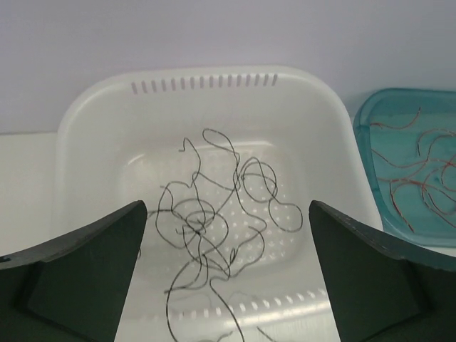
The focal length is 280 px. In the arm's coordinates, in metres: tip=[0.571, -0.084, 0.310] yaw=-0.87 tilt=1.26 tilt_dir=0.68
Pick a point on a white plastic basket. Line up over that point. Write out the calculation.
White plastic basket: pixel (122, 132)
Spot straight below the gripper: (213, 257)
Error right in the image: about -0.132 m
Error up in the image: about 0.158 m
Image right, in the arm's axes = (cos(yaw), sin(yaw)) = (cos(-0.87), sin(-0.87)) = (0.645, -0.764)
Image up, in the arm's axes = (-sin(yaw), cos(yaw)) = (0.764, 0.645)
Move = error right * image right + error up * image up = -0.132 * (0.645, -0.764) + 0.158 * (0.764, 0.645) = (0.036, 0.203) m
New position = tip + move = (0.571, -0.084) + (0.036, 0.203) = (0.607, 0.119) m
Distance to move = sqrt(0.036^2 + 0.203^2) = 0.206 m
Lined up already (within 0.02 m)? 0.206 >= 0.02, so no
